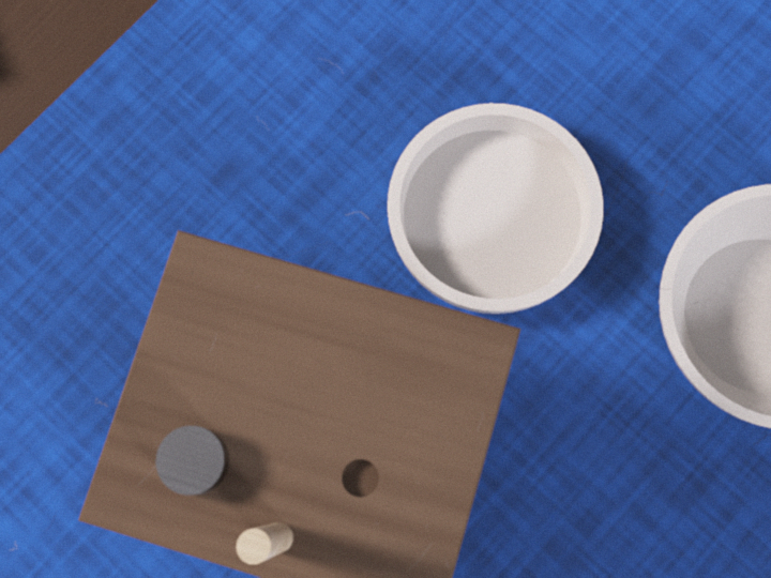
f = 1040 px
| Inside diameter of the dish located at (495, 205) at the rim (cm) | 5.8 |
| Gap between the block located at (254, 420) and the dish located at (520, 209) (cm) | 1.3 |
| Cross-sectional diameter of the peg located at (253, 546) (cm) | 0.7 |
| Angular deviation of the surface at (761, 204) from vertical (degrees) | 17 |
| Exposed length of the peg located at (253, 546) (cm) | 3.9 |
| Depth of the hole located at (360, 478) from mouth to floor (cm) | 0.3 |
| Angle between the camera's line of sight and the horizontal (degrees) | 79 |
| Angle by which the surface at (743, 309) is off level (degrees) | 0 |
